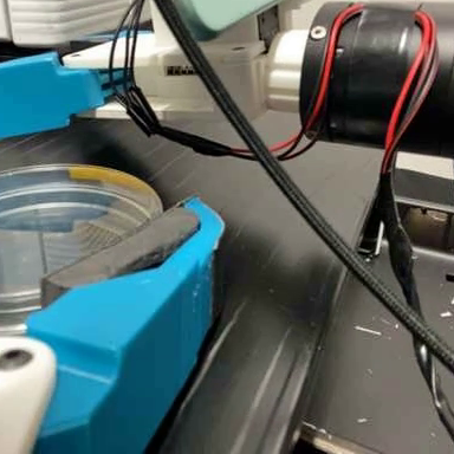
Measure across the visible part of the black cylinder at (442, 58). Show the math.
Actual size ≈ 4.9 cm
Opposite edges: (432, 152), (449, 4)
Size in the image = sqrt((449 - 432)^2 + (152 - 4)^2) = 149 px
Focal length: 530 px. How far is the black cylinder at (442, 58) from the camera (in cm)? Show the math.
Distance = focal length * actual size / size in the image = 530 * 4.9 / 149 = 17.4 cm
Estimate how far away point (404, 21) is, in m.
0.178
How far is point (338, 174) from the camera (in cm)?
26.8
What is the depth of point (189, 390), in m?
0.141
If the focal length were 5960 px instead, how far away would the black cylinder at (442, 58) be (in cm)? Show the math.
Distance = focal length * actual size / size in the image = 5960 * 4.9 / 149 = 196.0 cm
